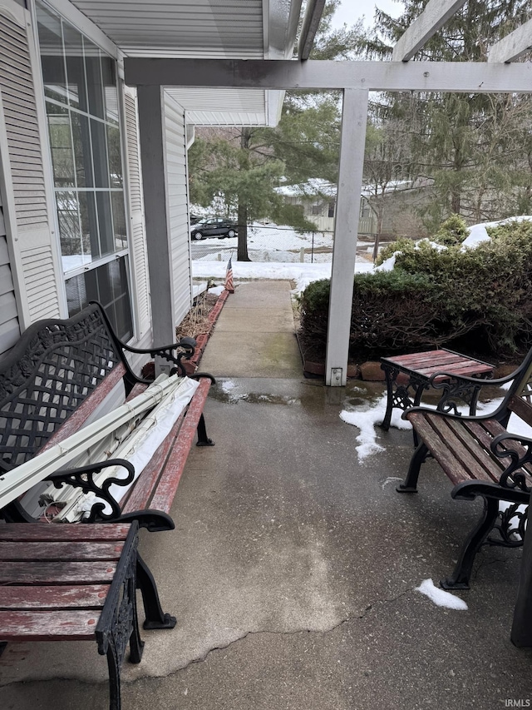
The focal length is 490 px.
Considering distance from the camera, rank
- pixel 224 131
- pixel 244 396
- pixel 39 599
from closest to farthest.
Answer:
pixel 39 599 < pixel 244 396 < pixel 224 131

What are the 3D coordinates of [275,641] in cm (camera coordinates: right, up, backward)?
(4, -117, -200)

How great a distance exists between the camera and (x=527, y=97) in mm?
11625

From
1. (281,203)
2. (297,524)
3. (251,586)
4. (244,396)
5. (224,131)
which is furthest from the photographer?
(224,131)

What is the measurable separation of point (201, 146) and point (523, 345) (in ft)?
32.1

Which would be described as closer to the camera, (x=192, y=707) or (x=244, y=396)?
(x=192, y=707)

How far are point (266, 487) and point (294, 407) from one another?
4.11 ft

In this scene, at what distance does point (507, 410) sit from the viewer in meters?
2.88

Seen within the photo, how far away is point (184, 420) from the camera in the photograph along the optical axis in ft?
9.18

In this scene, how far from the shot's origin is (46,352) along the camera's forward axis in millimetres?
2383

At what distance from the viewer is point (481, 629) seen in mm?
2064

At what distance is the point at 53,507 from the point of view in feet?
7.80

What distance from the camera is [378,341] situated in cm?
498

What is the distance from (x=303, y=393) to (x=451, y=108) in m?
11.0

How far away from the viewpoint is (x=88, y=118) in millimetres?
3477

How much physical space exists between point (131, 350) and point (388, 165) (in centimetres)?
1408

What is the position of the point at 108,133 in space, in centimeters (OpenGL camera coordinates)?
(-127, 178, -393)

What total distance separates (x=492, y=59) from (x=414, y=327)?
7.75 ft

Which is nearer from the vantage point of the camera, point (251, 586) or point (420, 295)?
point (251, 586)

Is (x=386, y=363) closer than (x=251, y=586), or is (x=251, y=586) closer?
(x=251, y=586)

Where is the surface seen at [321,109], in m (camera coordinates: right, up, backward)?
(1.40, 6.21, -12.38)

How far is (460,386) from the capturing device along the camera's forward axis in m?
3.25

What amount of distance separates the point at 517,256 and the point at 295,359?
2.45m
